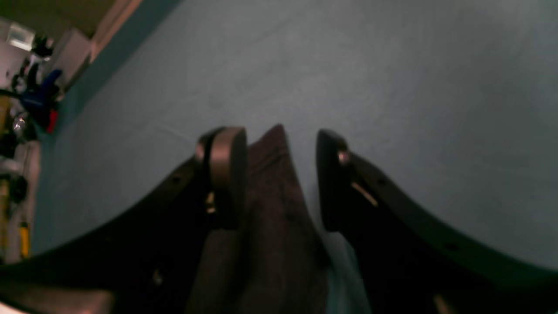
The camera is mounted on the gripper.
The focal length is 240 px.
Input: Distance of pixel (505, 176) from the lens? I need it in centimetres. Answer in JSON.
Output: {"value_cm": 10.4}
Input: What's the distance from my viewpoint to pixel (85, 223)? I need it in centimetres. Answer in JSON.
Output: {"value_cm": 35.5}
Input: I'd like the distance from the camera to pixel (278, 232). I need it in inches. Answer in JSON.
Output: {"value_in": 6.0}
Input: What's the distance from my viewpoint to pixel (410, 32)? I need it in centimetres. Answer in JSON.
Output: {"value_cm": 14.6}
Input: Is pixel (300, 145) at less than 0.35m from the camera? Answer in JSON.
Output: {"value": true}
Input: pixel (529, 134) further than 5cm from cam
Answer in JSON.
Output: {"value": true}
